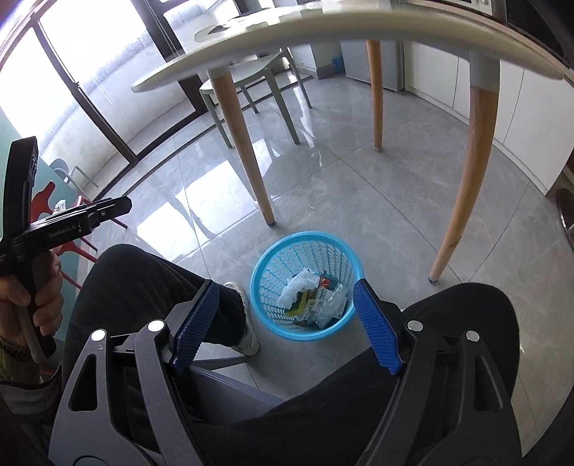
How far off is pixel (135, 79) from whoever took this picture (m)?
1.55 m, roughly.

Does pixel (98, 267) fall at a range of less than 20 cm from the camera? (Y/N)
N

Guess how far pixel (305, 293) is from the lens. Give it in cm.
60 cm.

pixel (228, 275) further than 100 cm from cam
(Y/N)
N

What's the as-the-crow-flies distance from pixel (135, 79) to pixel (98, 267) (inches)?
Straight line: 97 in.

